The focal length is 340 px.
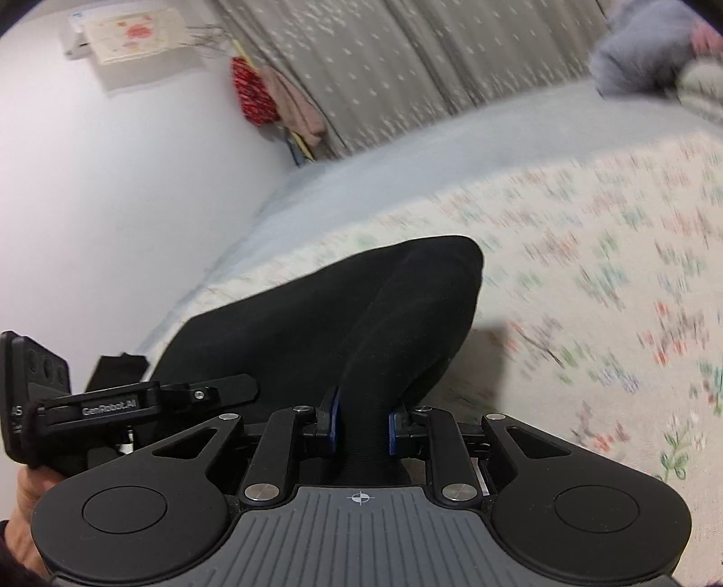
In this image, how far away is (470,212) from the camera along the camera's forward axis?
365 millimetres

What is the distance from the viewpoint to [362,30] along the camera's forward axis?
1472mm

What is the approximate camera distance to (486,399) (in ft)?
0.623

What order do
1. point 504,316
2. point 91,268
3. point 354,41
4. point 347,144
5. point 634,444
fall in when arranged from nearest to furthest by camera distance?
point 634,444 → point 504,316 → point 91,268 → point 354,41 → point 347,144

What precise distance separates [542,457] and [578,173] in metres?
0.388

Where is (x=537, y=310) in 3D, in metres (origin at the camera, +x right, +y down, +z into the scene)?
(0.114, -0.002, 0.205)

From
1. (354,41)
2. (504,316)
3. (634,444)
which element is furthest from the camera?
(354,41)

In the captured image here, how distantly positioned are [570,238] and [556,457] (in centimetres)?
24.3

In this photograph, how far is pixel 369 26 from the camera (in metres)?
1.451

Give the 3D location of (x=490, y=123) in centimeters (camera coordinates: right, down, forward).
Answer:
(32.2, -48.9, 73.5)

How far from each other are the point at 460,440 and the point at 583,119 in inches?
27.74

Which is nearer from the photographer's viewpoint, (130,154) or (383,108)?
(130,154)

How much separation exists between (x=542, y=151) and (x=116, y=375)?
898 mm

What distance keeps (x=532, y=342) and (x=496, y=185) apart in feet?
0.913

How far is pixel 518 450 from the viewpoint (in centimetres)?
6.8

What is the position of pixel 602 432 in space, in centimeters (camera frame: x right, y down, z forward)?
(12.3, 6.2, 13.7)

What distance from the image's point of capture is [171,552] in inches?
1.43

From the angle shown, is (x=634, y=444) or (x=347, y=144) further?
(x=347, y=144)

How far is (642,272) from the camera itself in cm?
17.5

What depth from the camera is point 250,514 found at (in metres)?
0.049

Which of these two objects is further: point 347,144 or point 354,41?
point 347,144

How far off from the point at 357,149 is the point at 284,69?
2.449ft

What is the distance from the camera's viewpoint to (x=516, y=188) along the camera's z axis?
36.5 cm
